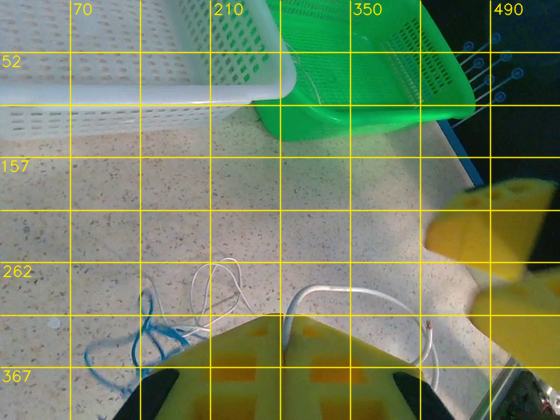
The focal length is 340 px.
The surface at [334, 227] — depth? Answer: 15.7 inches.
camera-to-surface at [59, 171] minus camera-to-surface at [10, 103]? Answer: 3.8 inches.
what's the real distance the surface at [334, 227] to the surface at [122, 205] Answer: 9.0 inches.
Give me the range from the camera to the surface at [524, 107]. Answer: 22.7 inches.
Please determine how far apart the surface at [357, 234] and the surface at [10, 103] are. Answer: 13.6 inches.
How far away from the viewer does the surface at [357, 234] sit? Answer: 16.3 inches.
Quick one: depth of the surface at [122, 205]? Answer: 11.3 inches.
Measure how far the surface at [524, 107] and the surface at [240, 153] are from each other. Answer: 20.5 inches.
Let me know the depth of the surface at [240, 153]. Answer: 14.6 inches.
